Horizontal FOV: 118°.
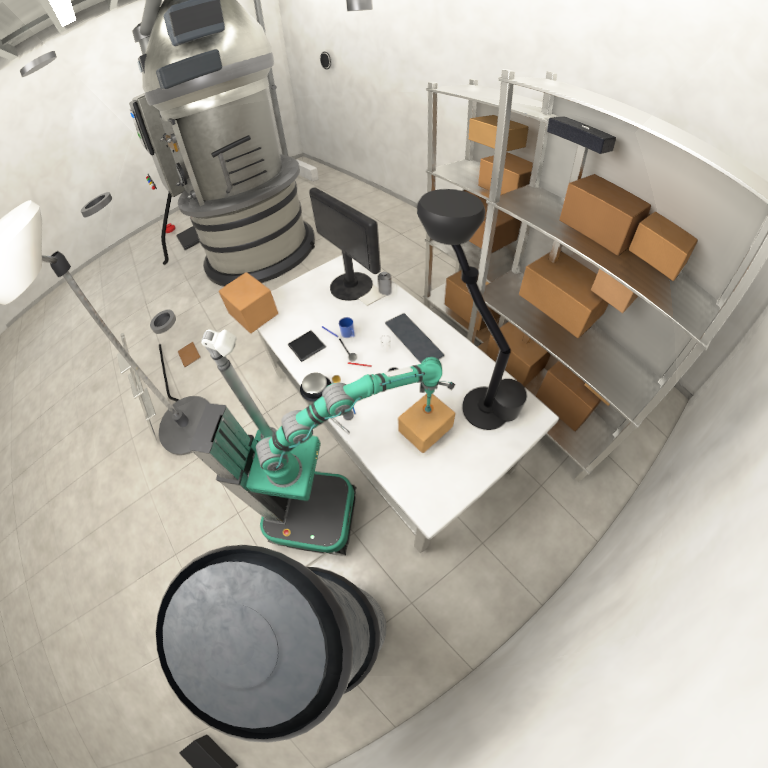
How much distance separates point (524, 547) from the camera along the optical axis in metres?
2.170

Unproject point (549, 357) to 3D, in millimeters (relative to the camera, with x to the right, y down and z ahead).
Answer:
(1239, -198, 2594)

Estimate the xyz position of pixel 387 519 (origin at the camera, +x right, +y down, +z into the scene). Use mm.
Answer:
(23, 897, 2351)

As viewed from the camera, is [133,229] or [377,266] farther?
[133,229]

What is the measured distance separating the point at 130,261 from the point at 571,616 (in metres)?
6.372

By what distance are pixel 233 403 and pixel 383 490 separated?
1518 millimetres

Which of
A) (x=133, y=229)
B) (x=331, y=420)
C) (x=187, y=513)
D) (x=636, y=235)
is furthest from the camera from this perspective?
(x=133, y=229)

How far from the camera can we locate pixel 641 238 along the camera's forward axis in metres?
1.287

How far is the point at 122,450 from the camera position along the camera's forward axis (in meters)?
2.706

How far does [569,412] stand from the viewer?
2.332 metres

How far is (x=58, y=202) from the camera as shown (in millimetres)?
3675

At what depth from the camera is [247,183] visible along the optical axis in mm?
3066

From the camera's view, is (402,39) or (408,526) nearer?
(408,526)

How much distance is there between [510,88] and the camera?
1.208 meters

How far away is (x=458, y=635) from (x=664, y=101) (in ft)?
12.558

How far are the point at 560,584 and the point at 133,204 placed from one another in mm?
7280

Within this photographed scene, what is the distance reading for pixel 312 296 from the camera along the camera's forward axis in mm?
2469

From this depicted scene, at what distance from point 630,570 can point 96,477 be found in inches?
152.81

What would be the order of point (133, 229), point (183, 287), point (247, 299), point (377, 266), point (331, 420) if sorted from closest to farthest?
point (331, 420)
point (377, 266)
point (247, 299)
point (183, 287)
point (133, 229)

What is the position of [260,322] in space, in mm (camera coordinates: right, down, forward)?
(-802, -399, 2303)

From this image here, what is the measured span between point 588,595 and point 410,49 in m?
4.936

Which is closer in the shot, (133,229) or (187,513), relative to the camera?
(187,513)

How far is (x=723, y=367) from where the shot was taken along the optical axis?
2103mm
